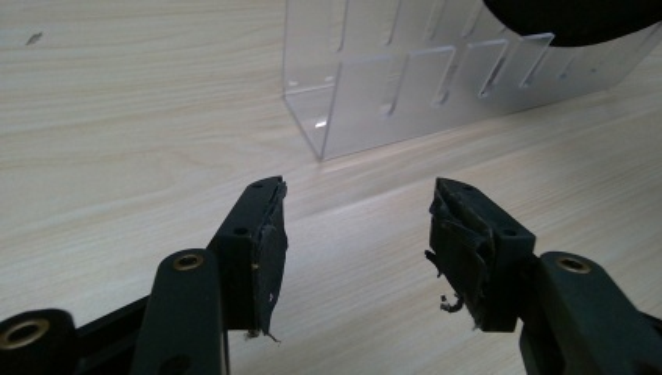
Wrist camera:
Query: Which would the camera see as farther away: the spot at pixel <234, 44> or the spot at pixel <316, 355>?
Result: The spot at pixel <234, 44>.
Query: Which would the camera see as farther away: the spot at pixel <195, 278> or the spot at pixel <444, 297>?
Result: The spot at pixel <444, 297>.
Query: Which would the camera see as farther away: the spot at pixel <175, 286> or the spot at pixel <319, 238>?
Result: The spot at pixel <319, 238>.
Query: Checking: how far is the spot at pixel <264, 311> from my camera right now?
Result: 3.1 in.
